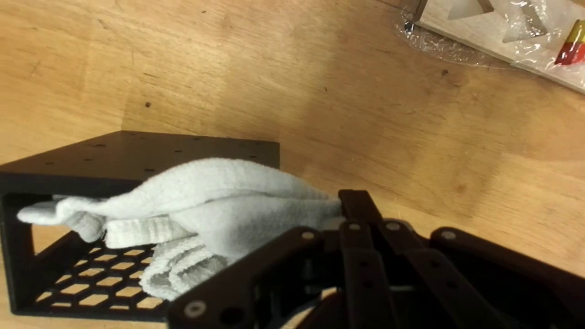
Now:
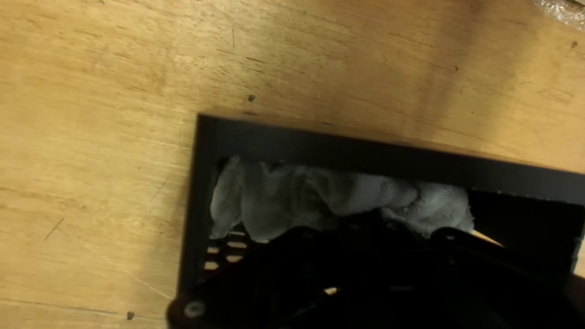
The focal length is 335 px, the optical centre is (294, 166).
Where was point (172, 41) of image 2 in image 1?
[87, 59]
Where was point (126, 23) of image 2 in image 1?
[53, 45]
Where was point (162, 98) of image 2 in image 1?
[80, 101]
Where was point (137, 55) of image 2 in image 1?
[61, 68]
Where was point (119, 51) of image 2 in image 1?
[48, 65]
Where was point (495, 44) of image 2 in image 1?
[363, 70]
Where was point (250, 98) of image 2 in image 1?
[147, 105]
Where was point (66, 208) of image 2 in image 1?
hidden
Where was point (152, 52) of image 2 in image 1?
[72, 67]
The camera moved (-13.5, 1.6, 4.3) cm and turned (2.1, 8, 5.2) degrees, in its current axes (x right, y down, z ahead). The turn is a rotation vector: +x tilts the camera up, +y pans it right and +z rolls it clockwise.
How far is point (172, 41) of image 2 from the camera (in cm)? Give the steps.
In image 1: (87, 59)
Lens distortion: small
Without the rotation = (87, 59) rotated by (-2.1, -8, -5.2) degrees = (9, 85)
Parallax in x = 9 - 172 = -163 px
Pixels from centre = 9 - 294 = -285 px
Depth = (focal length * move right - pixels from centre * move ahead) / parallax = (335 * (-13.5) - (-285) * 4.3) / (-163) = (-4522.5 - (-1225.5)) / (-163) = -3297 / (-163) = 20.2 cm
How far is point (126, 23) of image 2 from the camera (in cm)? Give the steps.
In image 1: (53, 45)
Lens distortion: small
Without the rotation = (53, 45) rotated by (-2.1, -8, -5.2) degrees = (-34, 72)
Parallax in x = -34 - 126 = -160 px
Pixels from centre = -34 - 294 = -328 px
Depth = (focal length * move right - pixels from centre * move ahead) / parallax = (335 * (-13.5) - (-328) * 4.3) / (-160) = (-4522.5 - (-1410.4)) / (-160) = -3112.1 / (-160) = 19.5 cm
